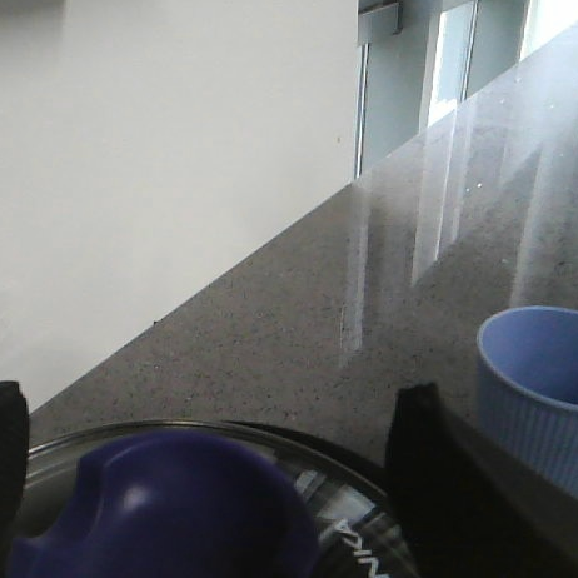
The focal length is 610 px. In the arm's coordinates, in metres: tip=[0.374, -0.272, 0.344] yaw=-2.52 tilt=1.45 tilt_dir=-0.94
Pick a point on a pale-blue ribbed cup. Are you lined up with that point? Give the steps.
Pale-blue ribbed cup: at (544, 377)
Going straight down, the gripper lands at: (225, 539)
Gap right in the picture ≈ 0.170 m
Gap up in the picture ≈ 0.179 m
Picture right, in the arm's axes = (cos(yaw), sin(yaw)) = (cos(-2.52), sin(-2.52)) = (-0.813, -0.582)
Picture up, in the arm's axes = (-sin(yaw), cos(yaw)) = (0.582, -0.813)
Move = gap right × picture right + gap up × picture up = 0.170 × (-0.813, -0.582) + 0.179 × (0.582, -0.813) = (-0.034, -0.244) m
Goal = tip + move = (0.374, -0.272) + (-0.034, -0.244) = (0.340, -0.516) m
Length of the move = √((-0.034)² + (-0.244)²) = 0.246 m
Lined up (within 0.02 m)? 0.246 ≥ 0.02, so no
